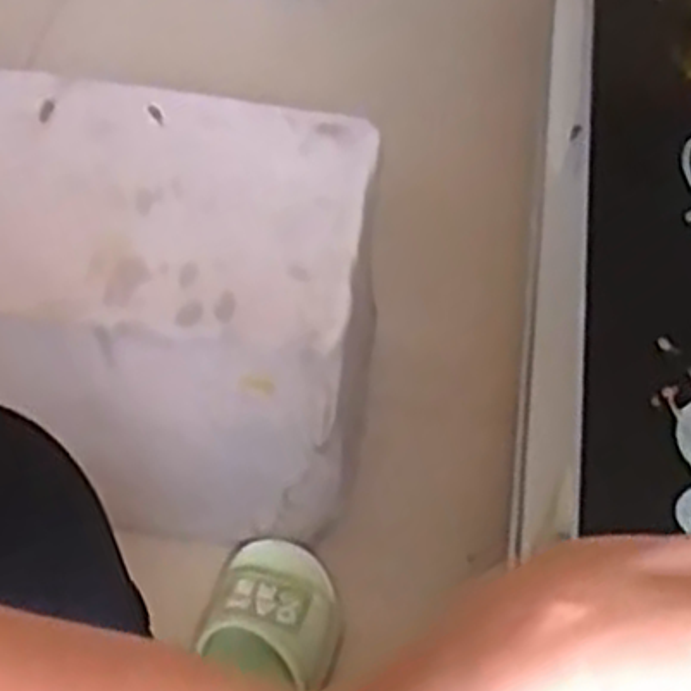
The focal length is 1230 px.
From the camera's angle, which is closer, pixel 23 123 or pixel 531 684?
pixel 531 684

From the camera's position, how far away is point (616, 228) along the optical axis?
598 mm

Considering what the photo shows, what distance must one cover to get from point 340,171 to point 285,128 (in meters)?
0.063

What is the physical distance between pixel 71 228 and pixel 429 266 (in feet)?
1.199

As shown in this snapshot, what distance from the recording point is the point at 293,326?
874 millimetres

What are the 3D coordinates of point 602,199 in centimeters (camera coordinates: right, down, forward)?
(12.7, -7.2, 61.3)

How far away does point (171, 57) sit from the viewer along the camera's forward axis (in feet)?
5.063

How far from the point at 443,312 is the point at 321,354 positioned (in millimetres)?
323

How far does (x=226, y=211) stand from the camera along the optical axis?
93.4 cm

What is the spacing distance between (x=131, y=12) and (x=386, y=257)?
57.9 cm

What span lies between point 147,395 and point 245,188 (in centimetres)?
18.2

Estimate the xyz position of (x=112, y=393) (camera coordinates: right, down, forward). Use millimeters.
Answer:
(-163, 35, 882)

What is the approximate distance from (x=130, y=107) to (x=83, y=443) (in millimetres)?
273

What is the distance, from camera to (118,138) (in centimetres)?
98.9

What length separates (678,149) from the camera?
2.122 feet

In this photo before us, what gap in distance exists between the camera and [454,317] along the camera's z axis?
3.793 feet

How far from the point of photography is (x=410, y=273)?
116.5 centimetres

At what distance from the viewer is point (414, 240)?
117.5 centimetres

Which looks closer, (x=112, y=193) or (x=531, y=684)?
(x=531, y=684)

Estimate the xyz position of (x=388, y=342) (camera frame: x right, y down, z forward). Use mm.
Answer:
(41, -2, 1151)
